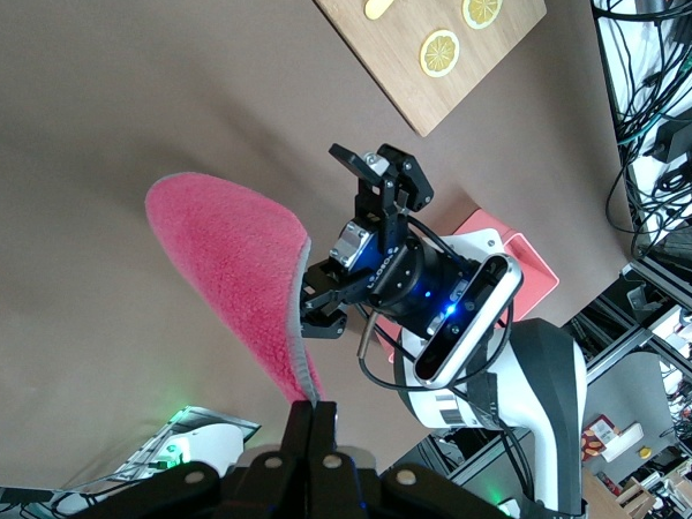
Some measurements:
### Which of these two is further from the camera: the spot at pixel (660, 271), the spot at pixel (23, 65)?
the spot at pixel (660, 271)

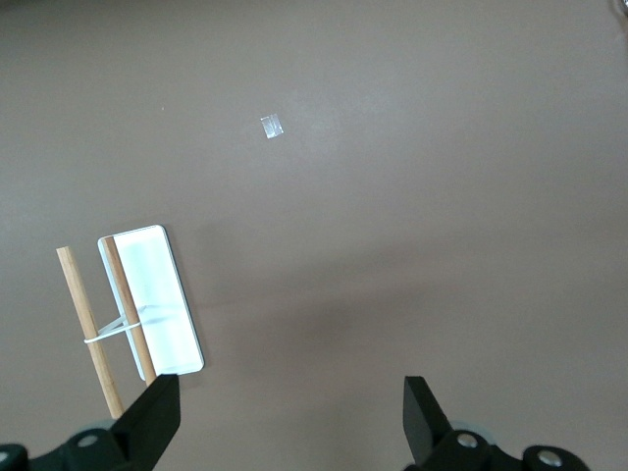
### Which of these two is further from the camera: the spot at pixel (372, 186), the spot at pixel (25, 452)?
the spot at pixel (372, 186)

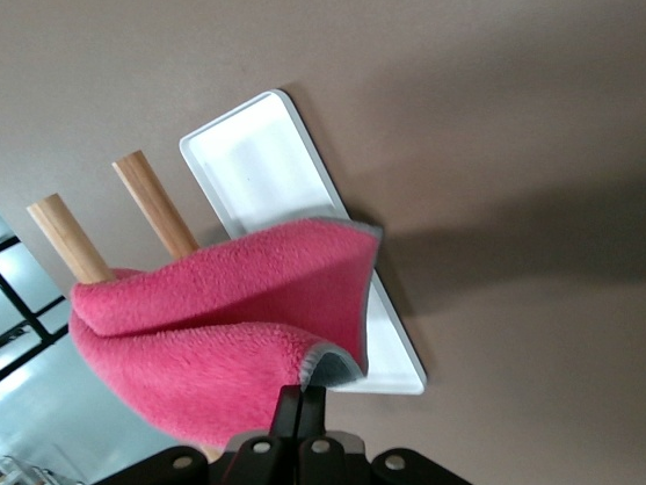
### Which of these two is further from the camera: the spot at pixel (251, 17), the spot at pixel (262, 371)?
the spot at pixel (251, 17)

